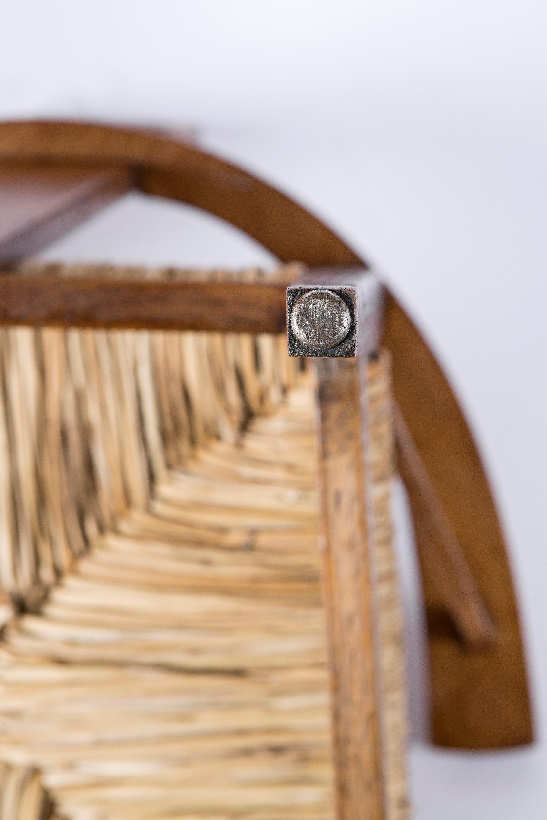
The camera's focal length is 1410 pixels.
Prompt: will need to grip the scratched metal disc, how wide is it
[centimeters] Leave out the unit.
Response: 2.2

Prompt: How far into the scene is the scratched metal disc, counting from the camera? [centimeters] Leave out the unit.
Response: 52.2

